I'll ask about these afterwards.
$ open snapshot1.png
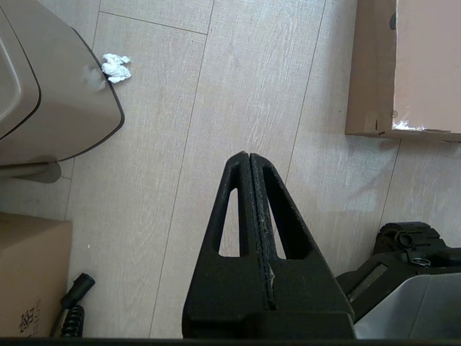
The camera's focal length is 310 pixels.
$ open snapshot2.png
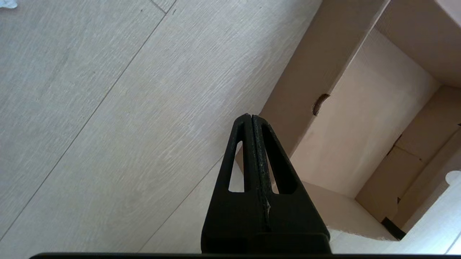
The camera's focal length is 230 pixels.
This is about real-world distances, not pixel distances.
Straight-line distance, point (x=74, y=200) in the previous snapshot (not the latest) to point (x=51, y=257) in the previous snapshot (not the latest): 12 cm.
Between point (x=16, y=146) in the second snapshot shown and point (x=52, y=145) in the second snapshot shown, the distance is 5 cm.
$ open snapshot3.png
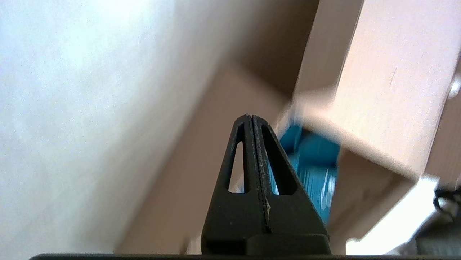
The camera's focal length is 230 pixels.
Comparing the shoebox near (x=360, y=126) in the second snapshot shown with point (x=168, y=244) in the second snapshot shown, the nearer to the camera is the shoebox near (x=360, y=126) in the second snapshot shown.
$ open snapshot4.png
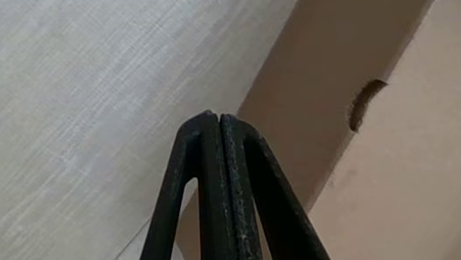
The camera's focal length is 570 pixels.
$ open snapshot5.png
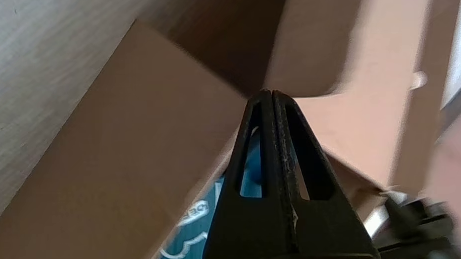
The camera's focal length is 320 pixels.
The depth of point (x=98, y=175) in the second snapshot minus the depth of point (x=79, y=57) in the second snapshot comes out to 9 cm.
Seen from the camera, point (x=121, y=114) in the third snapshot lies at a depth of 21 cm.
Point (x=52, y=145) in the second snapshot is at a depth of 33 cm.
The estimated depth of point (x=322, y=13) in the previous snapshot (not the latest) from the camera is 32 cm.
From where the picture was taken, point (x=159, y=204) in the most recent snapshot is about 17 cm away.
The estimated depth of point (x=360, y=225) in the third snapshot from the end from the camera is 32 cm.
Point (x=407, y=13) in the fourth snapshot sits 27 cm from the camera.
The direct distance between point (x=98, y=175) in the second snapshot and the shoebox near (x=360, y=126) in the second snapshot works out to 44 cm.
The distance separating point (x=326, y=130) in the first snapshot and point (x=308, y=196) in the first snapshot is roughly 14 cm.
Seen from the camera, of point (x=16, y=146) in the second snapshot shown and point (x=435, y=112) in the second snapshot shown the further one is point (x=435, y=112) in the second snapshot shown.
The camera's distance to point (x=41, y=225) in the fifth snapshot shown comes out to 20 cm.
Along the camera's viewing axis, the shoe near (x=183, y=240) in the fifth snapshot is 22 cm out.
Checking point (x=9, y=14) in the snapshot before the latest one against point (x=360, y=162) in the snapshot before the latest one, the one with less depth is point (x=9, y=14) in the snapshot before the latest one.
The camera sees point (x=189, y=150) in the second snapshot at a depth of 37 cm.
